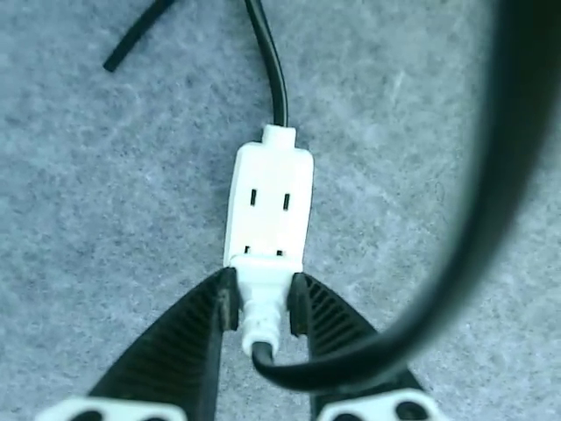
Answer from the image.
Could you work out the distance between the grey carpeted desk at pixel <106, 194> and the white two-prong plug at pixel <264, 299>?
7.9cm

Range to the white two-prong plug at pixel <264, 299>?
12.6cm

Tell me if the grey carpeted desk at pixel <106, 194> is nearer to the camera than 30cm. Write 1 for yes and 0 for no.
1

depth from camera for the white outlet socket at pixel <270, 197>
13.5cm

Which is the far one, the point at <220, 173> or the point at <348, 388>?
The point at <220, 173>

